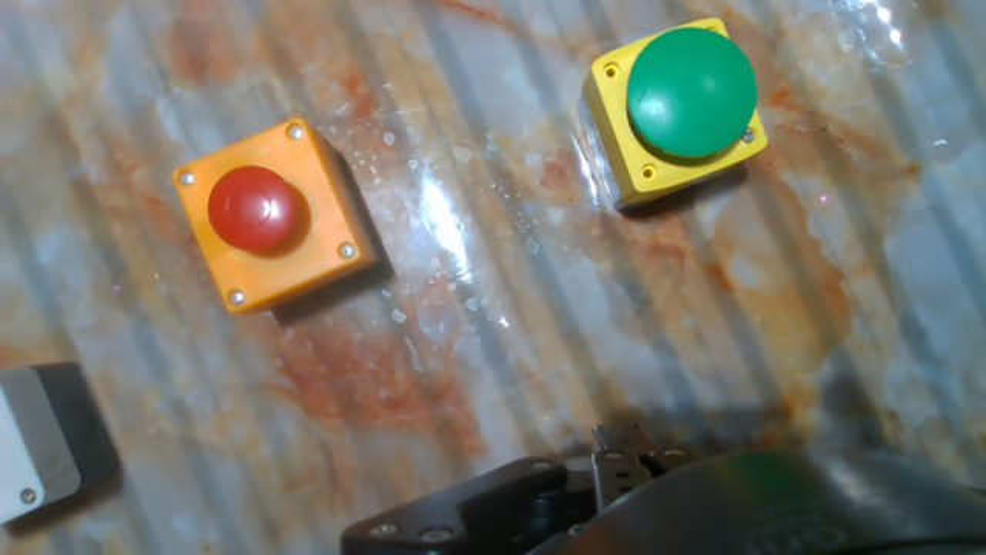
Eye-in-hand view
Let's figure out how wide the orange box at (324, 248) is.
7.7 centimeters

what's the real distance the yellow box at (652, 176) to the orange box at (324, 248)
16.7 centimeters

